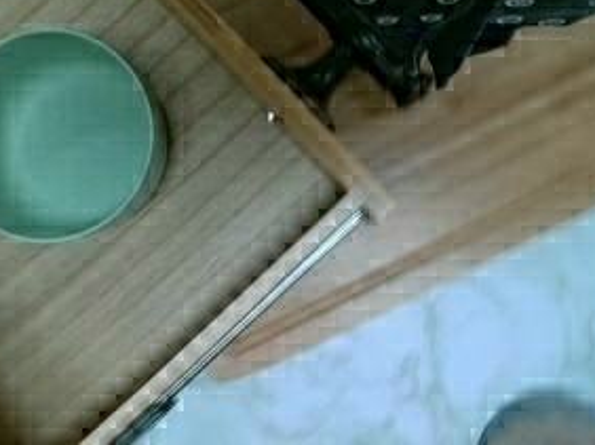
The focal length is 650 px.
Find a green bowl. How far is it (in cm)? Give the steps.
Pixel: (55, 127)
Edges: (0, 42), (100, 228)
Size in pixels = sqrt((100 - 0)**2 + (228 - 42)**2) = 211 px
Actual size ~ 11.5 cm
Distance = focal length * actual size / size in pixels = 650 * 11.5 / 211 = 35.4 cm
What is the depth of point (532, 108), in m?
0.399
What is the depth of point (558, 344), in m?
0.393
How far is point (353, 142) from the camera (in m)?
0.402
